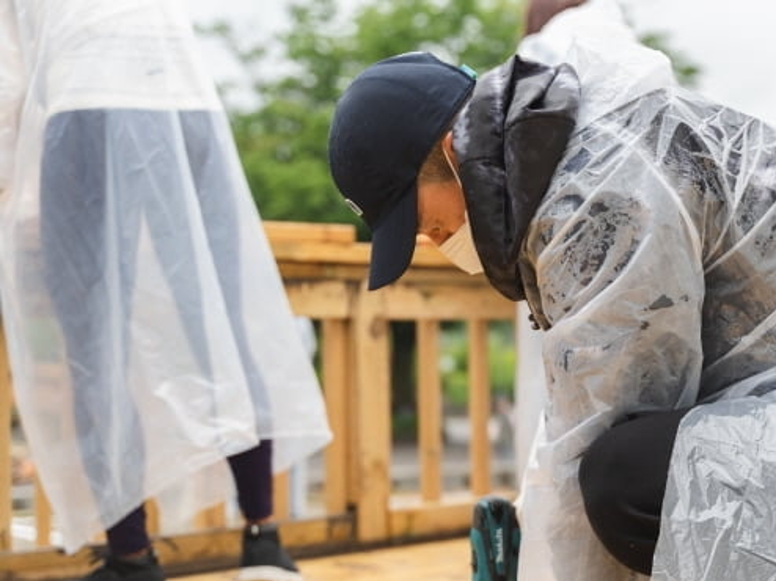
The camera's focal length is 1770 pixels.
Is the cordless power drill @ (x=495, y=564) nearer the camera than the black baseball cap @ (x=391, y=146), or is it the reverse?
The black baseball cap
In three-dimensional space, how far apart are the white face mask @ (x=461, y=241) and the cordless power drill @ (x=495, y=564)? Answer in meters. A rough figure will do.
0.46 m
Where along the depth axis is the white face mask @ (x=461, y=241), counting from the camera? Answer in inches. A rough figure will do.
78 in
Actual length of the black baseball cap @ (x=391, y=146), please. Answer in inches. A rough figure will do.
10 in
